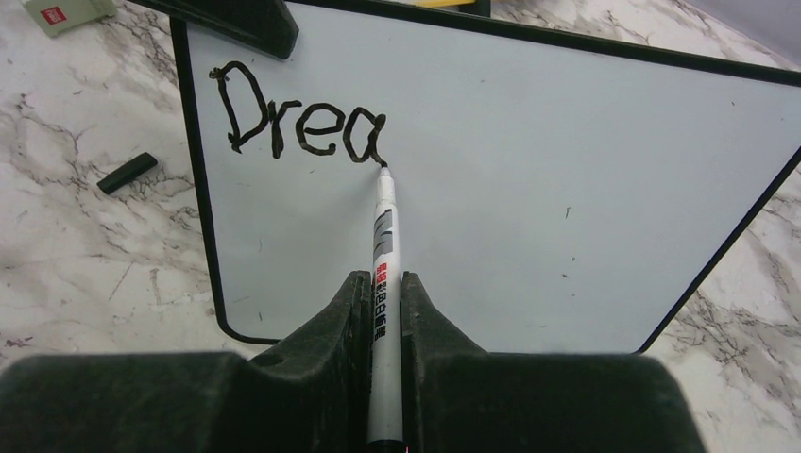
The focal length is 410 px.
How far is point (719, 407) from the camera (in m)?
0.340
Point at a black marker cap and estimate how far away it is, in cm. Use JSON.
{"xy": [143, 162], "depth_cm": 30.1}
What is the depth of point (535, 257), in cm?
23.4
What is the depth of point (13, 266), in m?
0.271
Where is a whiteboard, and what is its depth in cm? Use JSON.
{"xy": [590, 164], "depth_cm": 20.1}
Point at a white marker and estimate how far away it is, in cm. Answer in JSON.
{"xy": [384, 415], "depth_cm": 9.4}
